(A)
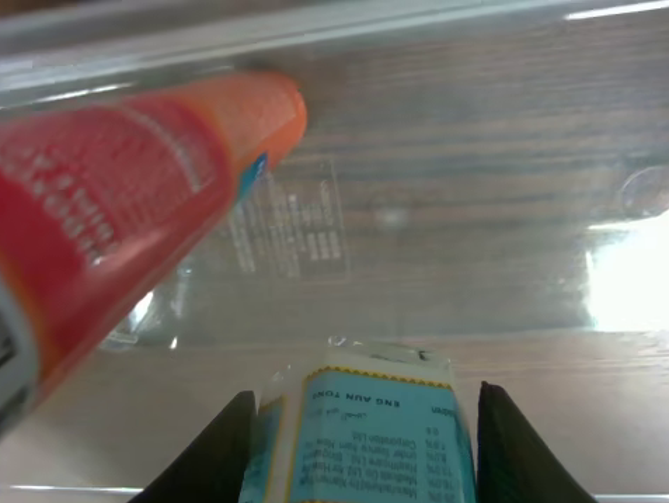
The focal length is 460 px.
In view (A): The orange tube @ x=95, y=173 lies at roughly 51 millimetres from the camera.
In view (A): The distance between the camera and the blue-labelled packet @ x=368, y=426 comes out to 75 millimetres.
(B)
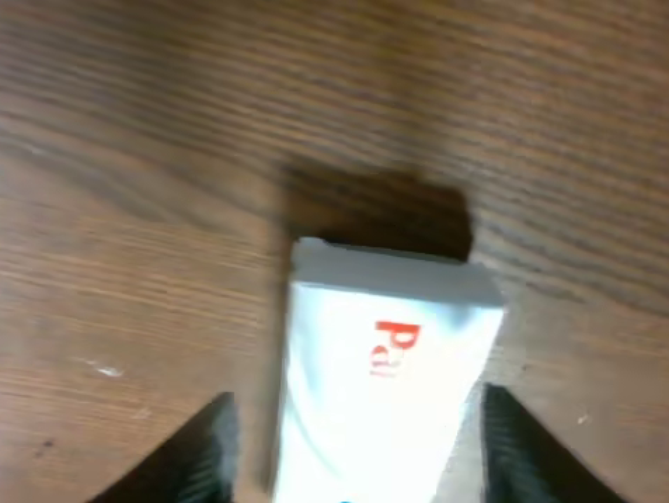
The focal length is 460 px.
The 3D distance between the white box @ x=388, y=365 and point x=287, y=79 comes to 73 millimetres.
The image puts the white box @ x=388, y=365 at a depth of 112 millimetres.
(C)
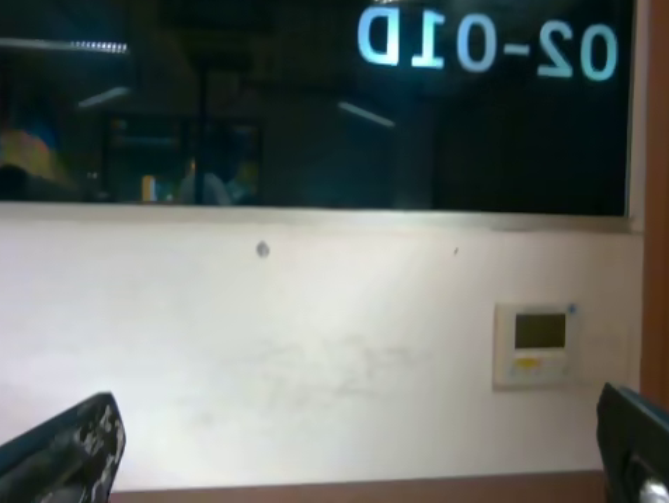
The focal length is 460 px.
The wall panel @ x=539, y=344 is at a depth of 660 millimetres.
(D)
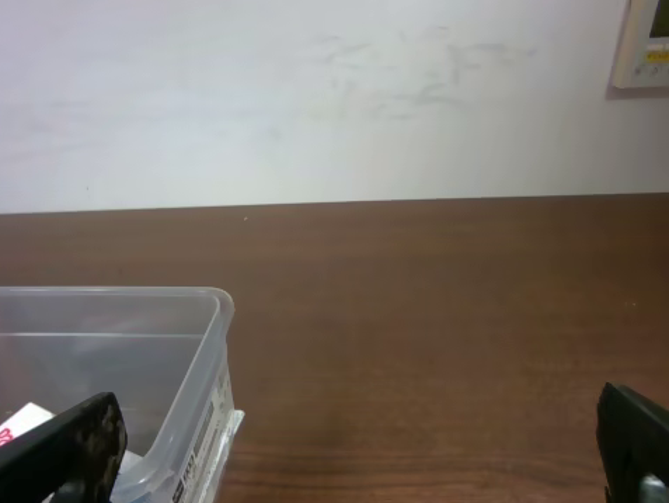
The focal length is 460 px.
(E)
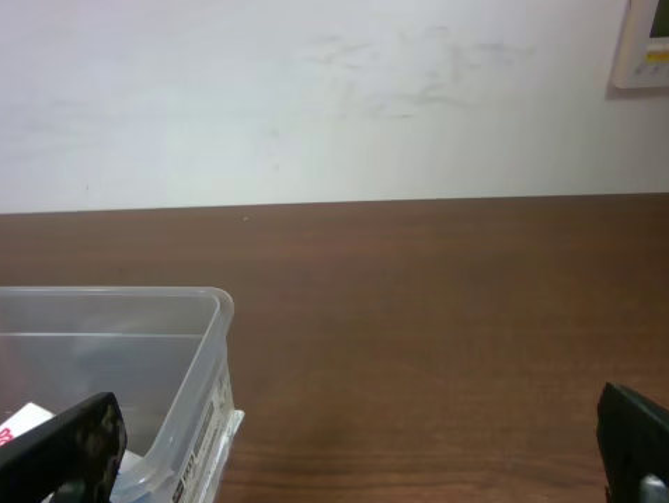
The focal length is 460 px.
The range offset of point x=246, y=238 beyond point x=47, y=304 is 258 millimetres.
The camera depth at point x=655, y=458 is 69 millimetres.
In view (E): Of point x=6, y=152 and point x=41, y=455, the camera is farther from point x=6, y=152.
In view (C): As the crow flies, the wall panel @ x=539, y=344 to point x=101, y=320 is 614 millimetres.
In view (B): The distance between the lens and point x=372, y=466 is 128 millimetres.
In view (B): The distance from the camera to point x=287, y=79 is 108 millimetres.
